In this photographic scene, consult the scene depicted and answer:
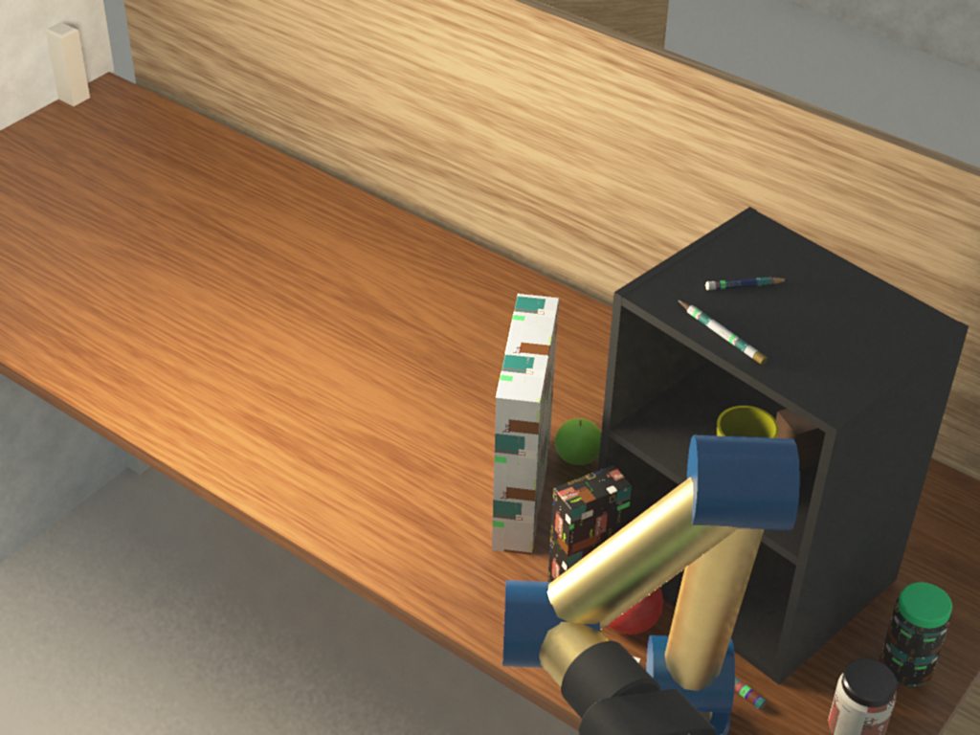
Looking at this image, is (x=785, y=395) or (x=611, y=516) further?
(x=611, y=516)

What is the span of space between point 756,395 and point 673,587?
0.876 feet

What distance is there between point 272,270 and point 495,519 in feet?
2.267

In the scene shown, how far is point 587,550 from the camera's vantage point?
6.445 ft

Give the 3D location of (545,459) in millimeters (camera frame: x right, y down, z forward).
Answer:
(74, 125, 2131)

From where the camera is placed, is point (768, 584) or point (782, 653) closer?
point (782, 653)

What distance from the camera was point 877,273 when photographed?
2.205 metres

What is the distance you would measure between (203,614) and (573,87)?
1.428 meters

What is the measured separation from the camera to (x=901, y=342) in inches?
68.76

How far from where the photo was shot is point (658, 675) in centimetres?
175.6

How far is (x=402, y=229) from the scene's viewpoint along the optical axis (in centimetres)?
260.5

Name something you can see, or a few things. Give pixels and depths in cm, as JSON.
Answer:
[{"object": "jar", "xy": [863, 699], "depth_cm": 179.2}, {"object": "pen", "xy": [724, 333], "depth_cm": 173.9}]

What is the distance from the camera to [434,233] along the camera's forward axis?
2596 millimetres

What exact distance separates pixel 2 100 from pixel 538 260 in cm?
99.4

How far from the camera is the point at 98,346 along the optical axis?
236.7 cm

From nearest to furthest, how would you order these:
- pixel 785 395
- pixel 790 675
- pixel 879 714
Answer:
1. pixel 785 395
2. pixel 879 714
3. pixel 790 675

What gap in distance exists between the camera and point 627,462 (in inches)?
79.29

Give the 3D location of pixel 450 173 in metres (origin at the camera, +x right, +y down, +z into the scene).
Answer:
(-0.066, -0.324, 2.641)
